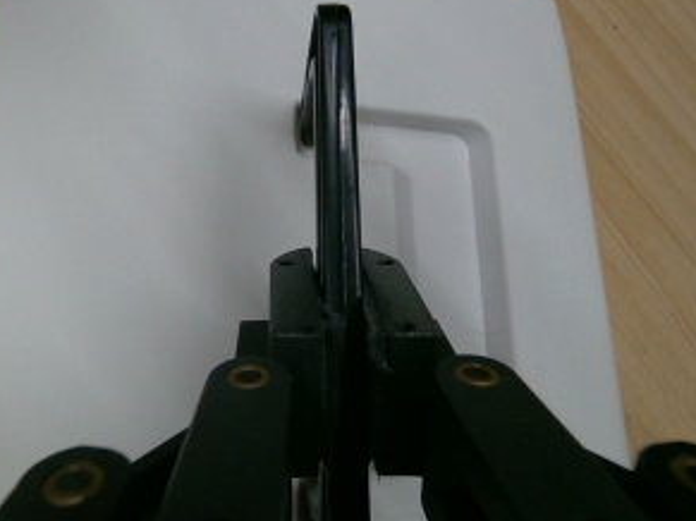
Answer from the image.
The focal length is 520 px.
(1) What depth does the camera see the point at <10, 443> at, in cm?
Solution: 10.4 centimetres
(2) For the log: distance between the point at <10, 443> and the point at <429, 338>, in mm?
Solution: 93 millimetres
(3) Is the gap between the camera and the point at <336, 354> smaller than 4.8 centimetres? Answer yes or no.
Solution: no
